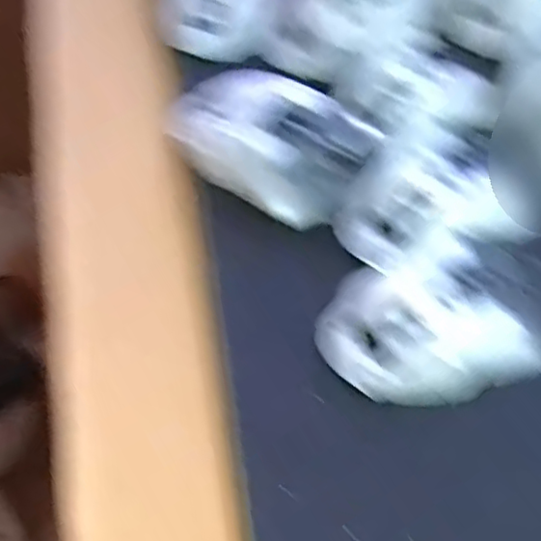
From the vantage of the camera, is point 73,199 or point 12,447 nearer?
point 73,199

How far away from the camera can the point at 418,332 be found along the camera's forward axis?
292 mm

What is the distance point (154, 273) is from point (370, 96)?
0.17 m

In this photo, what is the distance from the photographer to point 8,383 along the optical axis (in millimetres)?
435

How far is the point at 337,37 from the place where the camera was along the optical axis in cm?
40.1

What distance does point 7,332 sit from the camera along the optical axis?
45.5 centimetres

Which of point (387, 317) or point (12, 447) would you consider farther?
point (12, 447)

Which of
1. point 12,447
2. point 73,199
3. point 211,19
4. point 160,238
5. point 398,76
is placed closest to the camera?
point 73,199

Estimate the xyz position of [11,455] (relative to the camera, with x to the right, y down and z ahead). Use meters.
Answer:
(-0.219, 0.157, 0.554)

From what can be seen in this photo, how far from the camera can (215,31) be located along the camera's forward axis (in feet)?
1.40

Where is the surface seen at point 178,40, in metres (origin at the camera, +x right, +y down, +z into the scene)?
(-0.058, -0.145, 0.421)

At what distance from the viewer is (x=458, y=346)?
0.939 feet

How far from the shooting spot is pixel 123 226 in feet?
1.01

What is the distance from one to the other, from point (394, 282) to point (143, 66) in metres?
0.19

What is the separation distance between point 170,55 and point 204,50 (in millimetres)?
22

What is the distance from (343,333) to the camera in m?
0.31

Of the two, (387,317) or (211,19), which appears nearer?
(387,317)

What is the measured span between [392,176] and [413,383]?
0.11 meters

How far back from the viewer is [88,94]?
12.34 inches

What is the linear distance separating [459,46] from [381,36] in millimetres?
47

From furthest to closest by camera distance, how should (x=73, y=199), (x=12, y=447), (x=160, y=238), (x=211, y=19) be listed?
(x=12, y=447)
(x=211, y=19)
(x=160, y=238)
(x=73, y=199)

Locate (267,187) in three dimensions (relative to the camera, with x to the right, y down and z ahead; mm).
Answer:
(-1, -44, 351)

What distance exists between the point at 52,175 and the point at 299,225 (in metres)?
0.14
